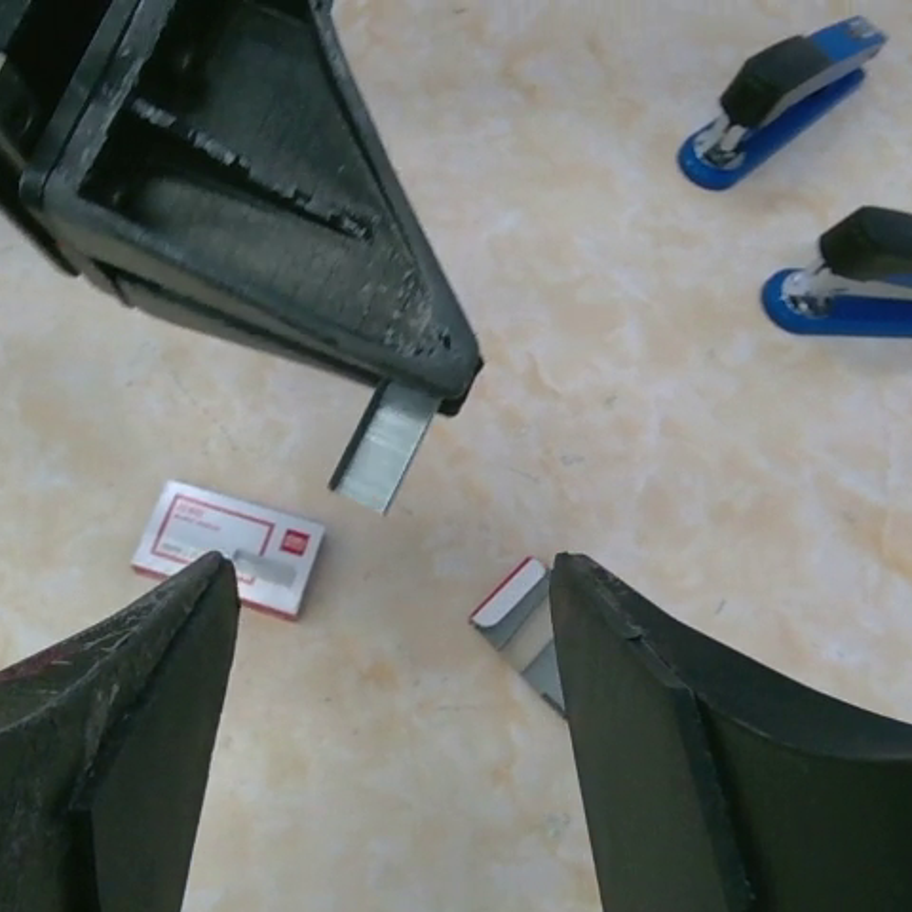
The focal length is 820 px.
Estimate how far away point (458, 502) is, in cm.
36.3
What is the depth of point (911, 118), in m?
0.499
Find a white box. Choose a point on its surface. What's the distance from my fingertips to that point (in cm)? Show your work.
Where the fingertips would meet: at (396, 575), depth ~ 14.9 cm
White box: at (202, 521), depth ~ 33.3 cm
Forward = object depth - fingertip depth = 33.3 - 14.9 = 18.4 cm
Right of the fingertips ~ -8.4 cm
Down from the fingertips ~ 0.4 cm
Total distance = sqrt(forward**2 + right**2 + down**2) = sqrt(18.4**2 + (-8.4)**2 + 0.4**2) = 20.2 cm
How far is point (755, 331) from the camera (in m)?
0.419
